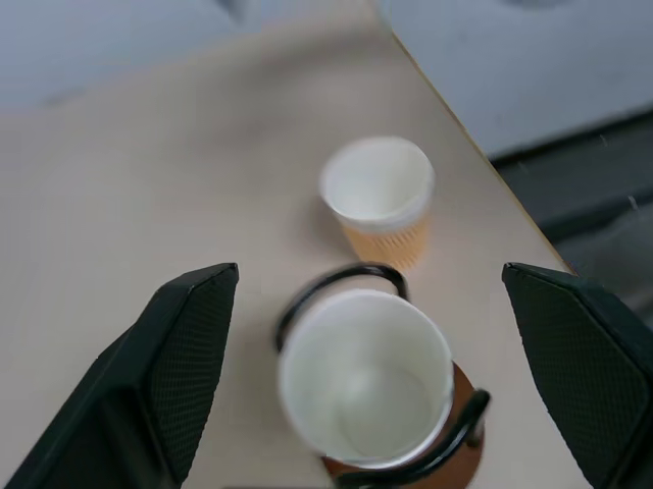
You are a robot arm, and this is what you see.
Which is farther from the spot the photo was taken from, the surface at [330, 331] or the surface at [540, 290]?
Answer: the surface at [330, 331]
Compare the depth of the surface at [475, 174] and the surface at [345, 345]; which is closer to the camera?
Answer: the surface at [345, 345]
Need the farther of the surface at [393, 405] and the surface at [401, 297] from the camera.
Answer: the surface at [393, 405]
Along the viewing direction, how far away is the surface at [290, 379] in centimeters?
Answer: 19.1 cm
